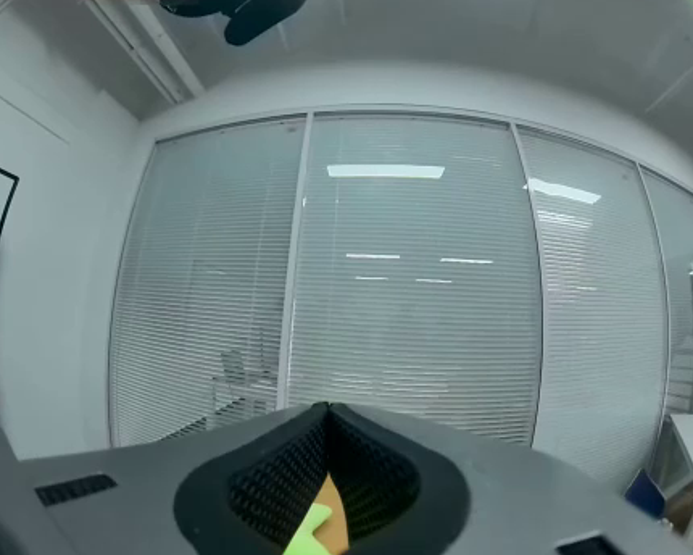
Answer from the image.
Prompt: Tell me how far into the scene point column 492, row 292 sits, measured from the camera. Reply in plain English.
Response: 0.98 metres, roughly.

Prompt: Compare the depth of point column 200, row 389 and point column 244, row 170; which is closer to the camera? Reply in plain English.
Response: point column 200, row 389

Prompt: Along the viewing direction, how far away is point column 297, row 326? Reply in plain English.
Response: Close to 1.01 metres.

